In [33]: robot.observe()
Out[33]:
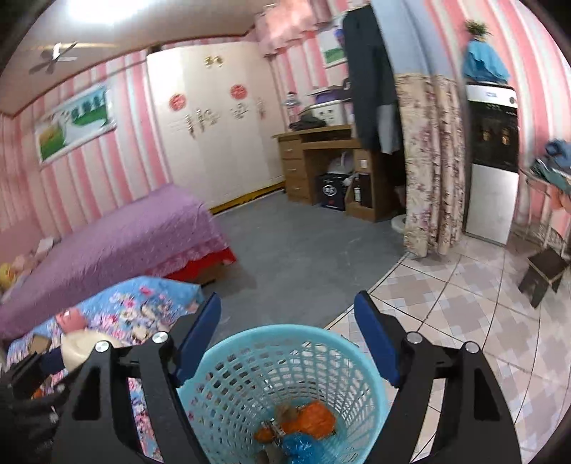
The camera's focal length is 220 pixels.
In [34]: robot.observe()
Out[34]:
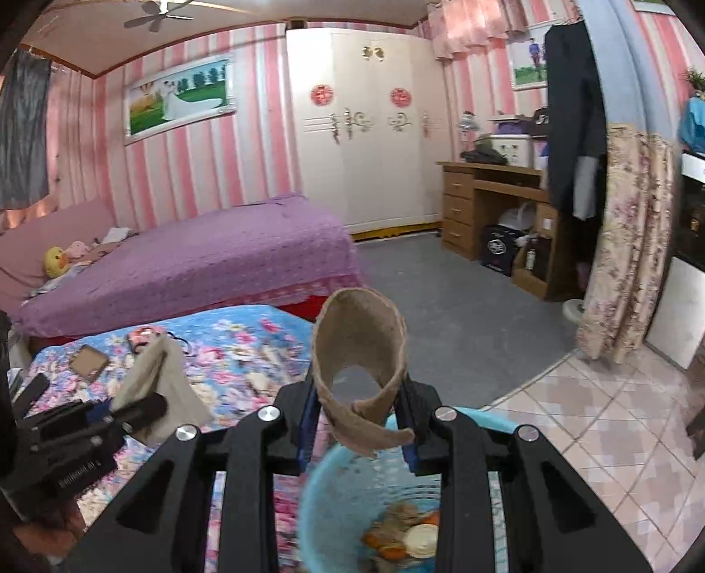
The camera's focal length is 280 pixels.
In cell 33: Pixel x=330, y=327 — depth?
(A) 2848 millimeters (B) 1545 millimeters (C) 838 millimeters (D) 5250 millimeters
(C)
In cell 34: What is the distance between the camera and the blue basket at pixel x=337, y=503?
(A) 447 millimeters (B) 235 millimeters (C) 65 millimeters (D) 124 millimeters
(B)
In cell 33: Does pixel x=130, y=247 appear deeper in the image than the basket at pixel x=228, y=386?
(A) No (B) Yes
(B)
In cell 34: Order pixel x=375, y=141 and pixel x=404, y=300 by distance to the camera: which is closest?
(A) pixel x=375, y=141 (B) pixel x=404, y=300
(B)
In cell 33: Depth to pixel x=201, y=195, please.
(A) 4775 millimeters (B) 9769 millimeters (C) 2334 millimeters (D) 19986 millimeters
(C)
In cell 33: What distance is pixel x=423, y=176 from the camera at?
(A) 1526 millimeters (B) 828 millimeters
(B)
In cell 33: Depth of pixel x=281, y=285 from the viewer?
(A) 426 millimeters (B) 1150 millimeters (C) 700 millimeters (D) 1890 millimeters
(B)
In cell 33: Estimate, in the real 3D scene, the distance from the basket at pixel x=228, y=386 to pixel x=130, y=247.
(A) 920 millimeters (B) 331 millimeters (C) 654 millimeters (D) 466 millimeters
(A)
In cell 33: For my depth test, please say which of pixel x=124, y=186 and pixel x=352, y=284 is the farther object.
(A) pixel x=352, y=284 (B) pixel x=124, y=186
(B)
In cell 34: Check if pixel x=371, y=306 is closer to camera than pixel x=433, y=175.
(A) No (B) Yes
(B)
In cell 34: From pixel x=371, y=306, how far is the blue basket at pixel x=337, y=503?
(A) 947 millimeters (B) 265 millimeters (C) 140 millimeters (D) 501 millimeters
(B)
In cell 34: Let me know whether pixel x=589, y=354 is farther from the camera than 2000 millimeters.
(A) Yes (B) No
(B)
